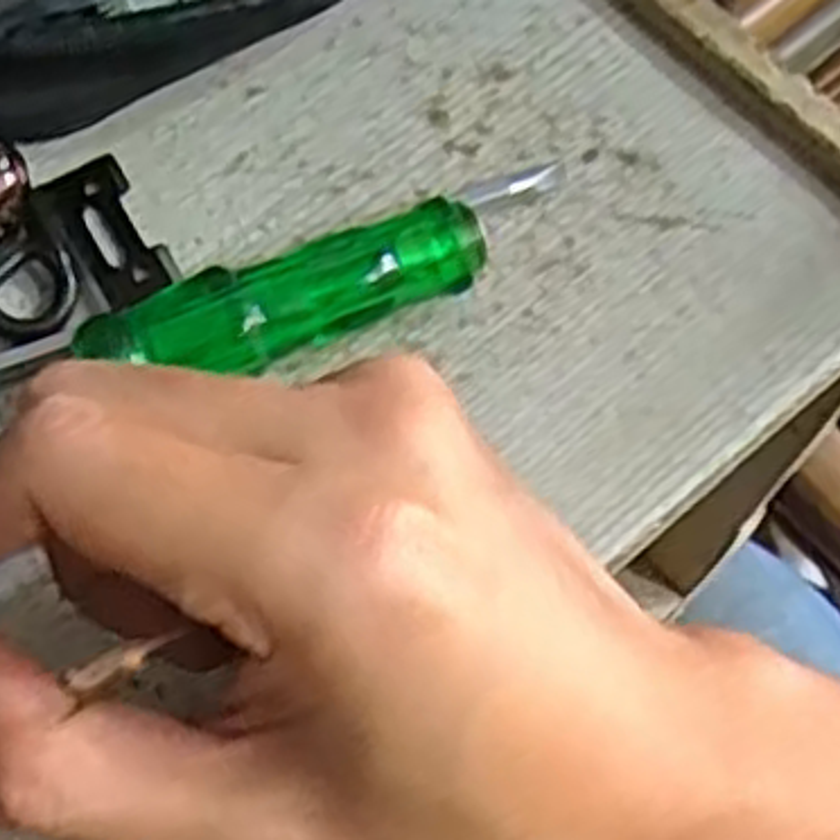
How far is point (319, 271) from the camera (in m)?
0.293
